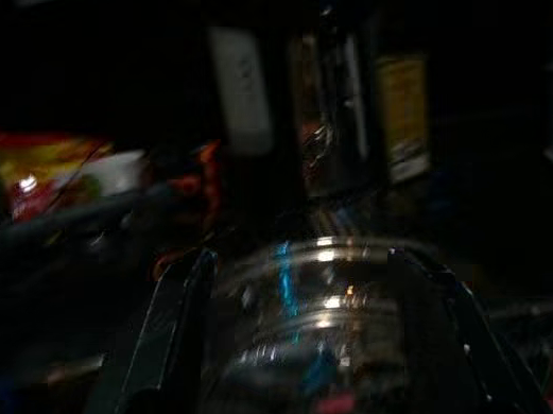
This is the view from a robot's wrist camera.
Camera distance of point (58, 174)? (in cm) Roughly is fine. ~56 centimetres
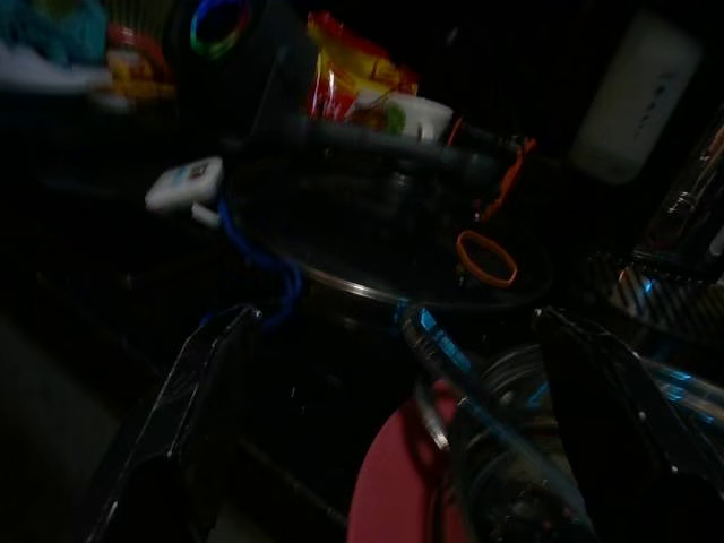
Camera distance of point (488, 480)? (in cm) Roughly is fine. ~15 centimetres
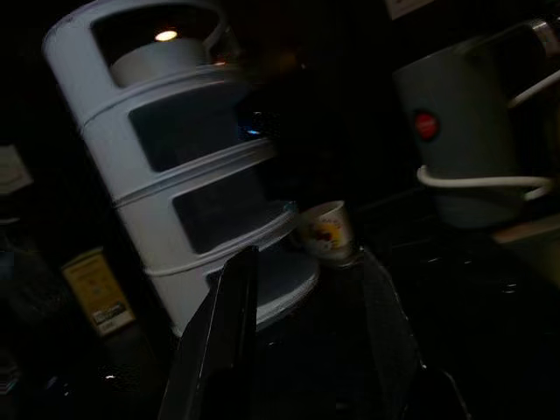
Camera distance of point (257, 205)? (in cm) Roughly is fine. ~60 centimetres
